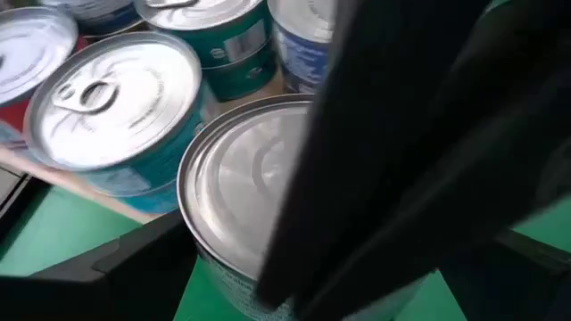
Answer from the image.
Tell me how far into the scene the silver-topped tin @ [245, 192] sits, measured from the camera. 8.5 cm
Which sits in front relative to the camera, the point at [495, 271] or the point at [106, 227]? the point at [495, 271]
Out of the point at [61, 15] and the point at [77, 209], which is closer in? the point at [61, 15]
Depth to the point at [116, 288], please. 6.1 cm
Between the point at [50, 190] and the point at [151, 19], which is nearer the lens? the point at [151, 19]
